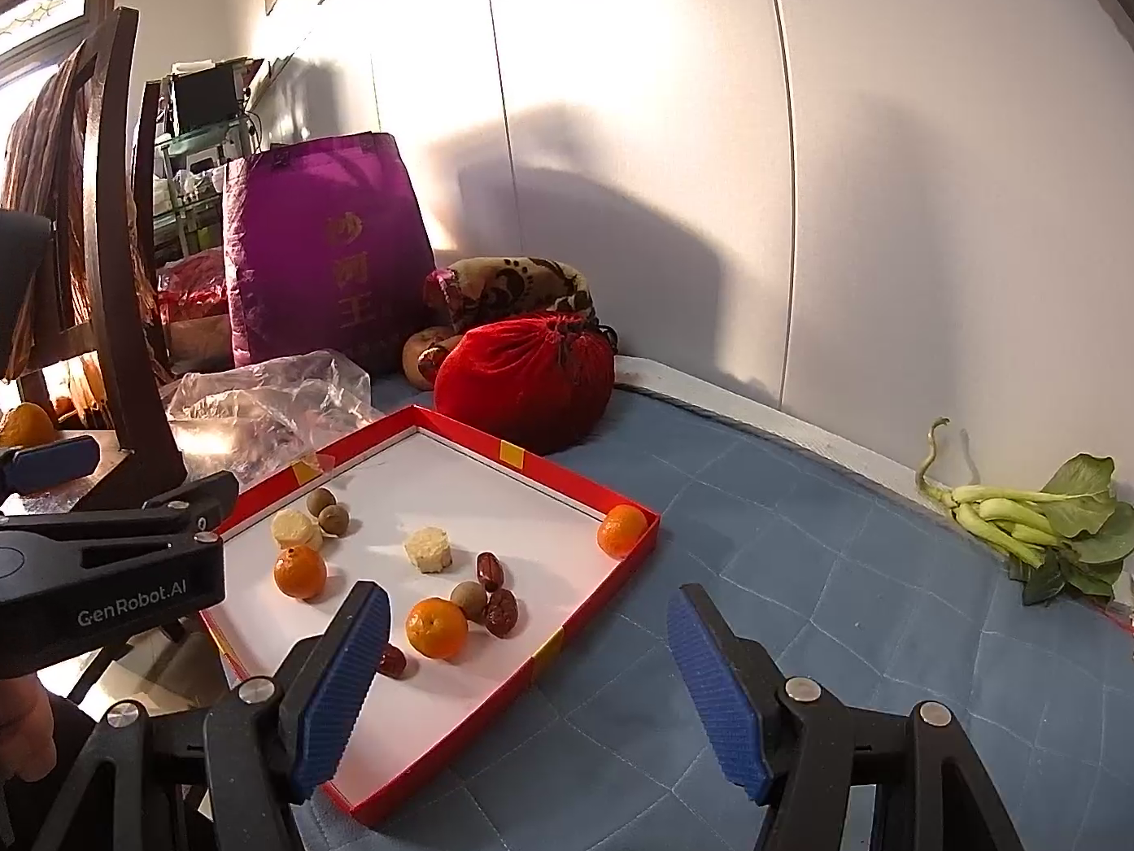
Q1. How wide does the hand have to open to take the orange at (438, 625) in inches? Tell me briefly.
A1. roughly 1.3 in

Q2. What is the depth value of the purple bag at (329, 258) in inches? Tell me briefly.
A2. It's roughly 19.5 in from the lens.

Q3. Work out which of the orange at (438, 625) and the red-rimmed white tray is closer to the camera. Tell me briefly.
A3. The orange is the nearer one.

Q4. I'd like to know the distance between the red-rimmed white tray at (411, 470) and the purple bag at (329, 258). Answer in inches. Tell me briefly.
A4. Looks like 10.8 in.

